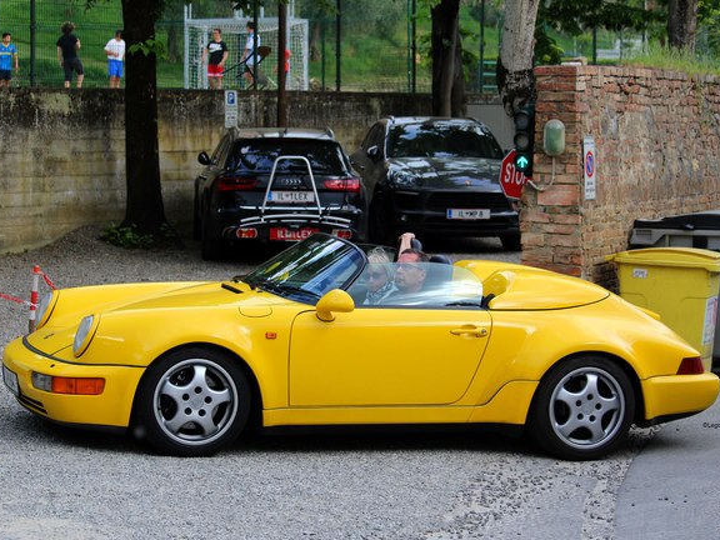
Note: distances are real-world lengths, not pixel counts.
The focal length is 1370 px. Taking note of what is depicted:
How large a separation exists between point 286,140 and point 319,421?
953cm

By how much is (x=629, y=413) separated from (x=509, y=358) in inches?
32.3

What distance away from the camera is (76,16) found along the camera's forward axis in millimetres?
20961

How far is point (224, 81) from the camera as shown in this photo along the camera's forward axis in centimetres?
2300

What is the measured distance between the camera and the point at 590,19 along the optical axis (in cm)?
2715

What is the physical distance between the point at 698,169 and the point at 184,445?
29.5 ft

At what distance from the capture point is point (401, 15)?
26.0 meters

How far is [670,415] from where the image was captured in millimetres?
8340

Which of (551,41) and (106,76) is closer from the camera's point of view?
(106,76)

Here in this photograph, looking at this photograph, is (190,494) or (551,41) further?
(551,41)

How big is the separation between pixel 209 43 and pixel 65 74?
3988 mm

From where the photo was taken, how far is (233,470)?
7493mm

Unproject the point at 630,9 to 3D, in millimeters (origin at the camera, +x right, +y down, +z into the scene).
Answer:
(5310, -5114, 26944)

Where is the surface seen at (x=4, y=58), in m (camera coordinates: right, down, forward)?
(-4.93, -2.94, 19.04)

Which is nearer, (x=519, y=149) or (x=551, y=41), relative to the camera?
(x=519, y=149)

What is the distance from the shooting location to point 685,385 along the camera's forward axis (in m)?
8.33

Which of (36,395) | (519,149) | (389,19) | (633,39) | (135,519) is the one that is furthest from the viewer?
(633,39)

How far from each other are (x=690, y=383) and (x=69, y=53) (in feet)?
45.4

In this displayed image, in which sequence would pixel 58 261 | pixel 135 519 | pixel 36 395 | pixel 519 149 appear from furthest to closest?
pixel 58 261 → pixel 519 149 → pixel 36 395 → pixel 135 519

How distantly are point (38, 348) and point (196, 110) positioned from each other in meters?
13.0

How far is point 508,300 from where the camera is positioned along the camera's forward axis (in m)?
8.24

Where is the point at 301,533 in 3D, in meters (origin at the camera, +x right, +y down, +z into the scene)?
(-0.27, 1.22, 6.36)

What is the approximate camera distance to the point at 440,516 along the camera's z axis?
6.79 meters
